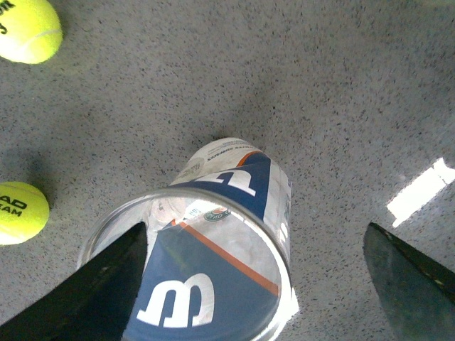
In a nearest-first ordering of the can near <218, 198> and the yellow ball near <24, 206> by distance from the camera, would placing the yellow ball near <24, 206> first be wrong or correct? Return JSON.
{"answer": "wrong"}
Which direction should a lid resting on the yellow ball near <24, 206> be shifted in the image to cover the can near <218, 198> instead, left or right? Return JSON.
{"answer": "right"}
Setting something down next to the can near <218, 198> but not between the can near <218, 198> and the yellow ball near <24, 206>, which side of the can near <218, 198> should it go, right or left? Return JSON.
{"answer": "right"}
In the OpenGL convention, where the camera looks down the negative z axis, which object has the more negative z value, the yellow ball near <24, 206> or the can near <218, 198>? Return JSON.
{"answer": "the yellow ball"}
